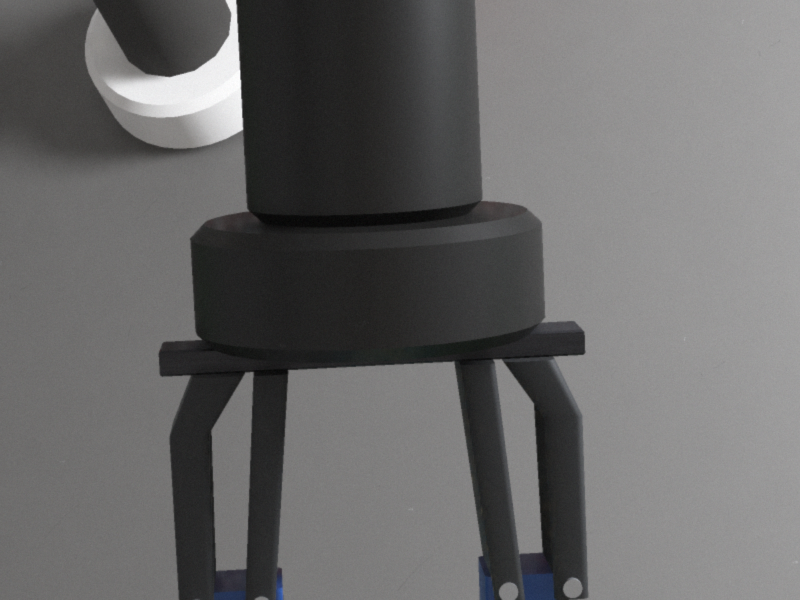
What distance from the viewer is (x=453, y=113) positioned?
48.8 centimetres

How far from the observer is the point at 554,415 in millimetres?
506

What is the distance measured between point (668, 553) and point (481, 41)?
259 mm

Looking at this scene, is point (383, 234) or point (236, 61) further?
point (236, 61)

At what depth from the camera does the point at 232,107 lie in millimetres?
967

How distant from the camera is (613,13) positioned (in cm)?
97.4

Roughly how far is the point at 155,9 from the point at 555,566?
0.472m

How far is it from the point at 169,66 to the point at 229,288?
490 millimetres

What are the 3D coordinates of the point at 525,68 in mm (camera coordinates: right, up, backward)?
(56, 103, -971)

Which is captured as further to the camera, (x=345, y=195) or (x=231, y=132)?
(x=231, y=132)

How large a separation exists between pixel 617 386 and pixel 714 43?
6.60 inches

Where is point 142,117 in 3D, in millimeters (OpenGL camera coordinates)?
(-114, 81, -967)

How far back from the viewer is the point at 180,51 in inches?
37.43

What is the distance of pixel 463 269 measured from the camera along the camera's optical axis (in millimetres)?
476

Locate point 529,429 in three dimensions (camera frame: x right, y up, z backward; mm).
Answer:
(53, -53, -892)

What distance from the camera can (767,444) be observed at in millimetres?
867

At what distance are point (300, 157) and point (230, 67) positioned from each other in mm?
486

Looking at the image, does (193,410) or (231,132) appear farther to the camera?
(231,132)

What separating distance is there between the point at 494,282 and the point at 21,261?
0.535 m

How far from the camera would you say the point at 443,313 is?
1.556ft

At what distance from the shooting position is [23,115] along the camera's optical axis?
101.7 cm
